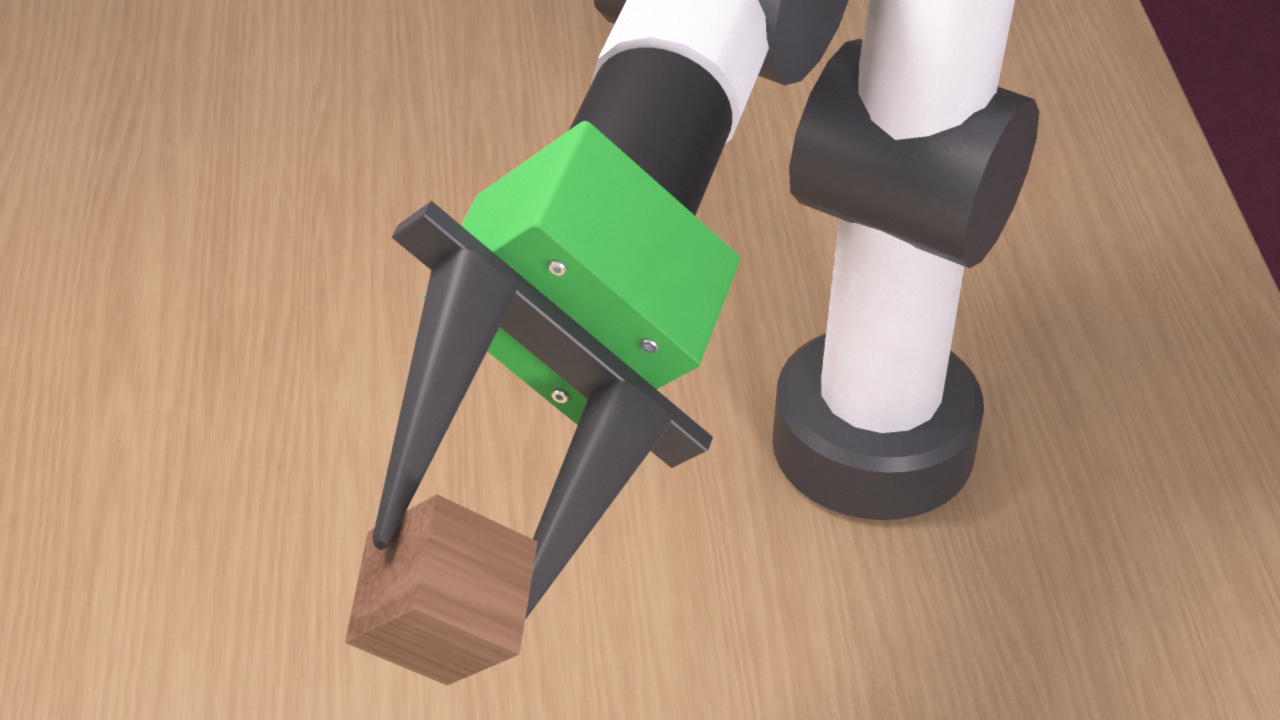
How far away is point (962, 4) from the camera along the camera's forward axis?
0.67m

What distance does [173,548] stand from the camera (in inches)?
31.27

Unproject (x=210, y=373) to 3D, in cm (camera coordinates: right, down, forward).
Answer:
(-17.7, 0.6, 86.2)

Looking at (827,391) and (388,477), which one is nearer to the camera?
(388,477)

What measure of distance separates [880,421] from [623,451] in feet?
0.82

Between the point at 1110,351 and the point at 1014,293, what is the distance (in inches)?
2.00

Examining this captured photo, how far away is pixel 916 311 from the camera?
0.75 m

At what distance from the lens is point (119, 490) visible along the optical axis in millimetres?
815

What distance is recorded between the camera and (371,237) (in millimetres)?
926

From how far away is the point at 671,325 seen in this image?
562 mm

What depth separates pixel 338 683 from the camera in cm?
75.0

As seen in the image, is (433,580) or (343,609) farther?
(343,609)

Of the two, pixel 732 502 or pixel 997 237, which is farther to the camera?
pixel 732 502

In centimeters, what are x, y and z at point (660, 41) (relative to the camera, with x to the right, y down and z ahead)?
(0.6, -9.4, 61.9)

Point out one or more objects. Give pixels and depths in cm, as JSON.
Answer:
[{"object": "cube", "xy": [443, 593], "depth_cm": 49.6}]

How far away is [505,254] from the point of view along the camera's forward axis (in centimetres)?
55.6

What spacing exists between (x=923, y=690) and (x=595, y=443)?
9.71 inches

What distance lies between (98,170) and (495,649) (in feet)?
1.72
